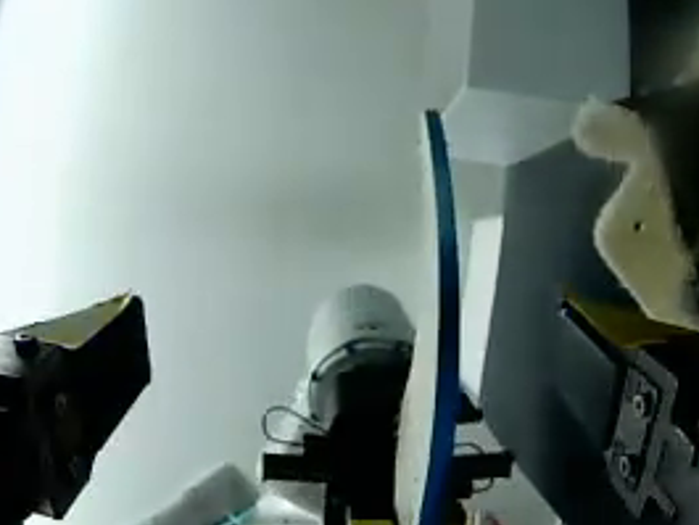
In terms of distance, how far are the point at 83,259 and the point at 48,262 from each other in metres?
0.134

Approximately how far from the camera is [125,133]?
1.633 meters

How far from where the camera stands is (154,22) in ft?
5.288

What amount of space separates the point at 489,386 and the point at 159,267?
3.939 feet

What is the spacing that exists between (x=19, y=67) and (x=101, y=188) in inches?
22.03

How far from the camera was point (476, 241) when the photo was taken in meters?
1.567

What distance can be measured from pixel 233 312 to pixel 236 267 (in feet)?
0.453

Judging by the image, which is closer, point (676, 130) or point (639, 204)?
point (676, 130)

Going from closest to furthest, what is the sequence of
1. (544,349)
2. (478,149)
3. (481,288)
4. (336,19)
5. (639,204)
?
(639,204), (544,349), (478,149), (481,288), (336,19)

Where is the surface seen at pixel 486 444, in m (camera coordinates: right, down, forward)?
(0.428, 0.608, 1.705)

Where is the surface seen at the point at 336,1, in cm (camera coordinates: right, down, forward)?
(-4.3, -80.6, 159.5)

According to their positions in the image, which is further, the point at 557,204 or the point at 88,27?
the point at 88,27

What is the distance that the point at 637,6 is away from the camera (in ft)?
1.234

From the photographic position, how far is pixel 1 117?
1.631 meters

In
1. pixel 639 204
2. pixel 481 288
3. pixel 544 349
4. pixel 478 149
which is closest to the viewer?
pixel 639 204

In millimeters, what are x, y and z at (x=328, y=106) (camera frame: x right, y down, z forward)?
(-64, -465, 1622)

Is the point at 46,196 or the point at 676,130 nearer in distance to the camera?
the point at 676,130

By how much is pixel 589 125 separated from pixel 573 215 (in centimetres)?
36.2

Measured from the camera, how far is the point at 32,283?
1.663 metres

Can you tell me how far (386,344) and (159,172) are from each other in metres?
1.415

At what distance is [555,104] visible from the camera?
0.410m

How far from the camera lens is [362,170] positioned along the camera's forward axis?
163.7 cm

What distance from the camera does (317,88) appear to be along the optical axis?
161.8 centimetres
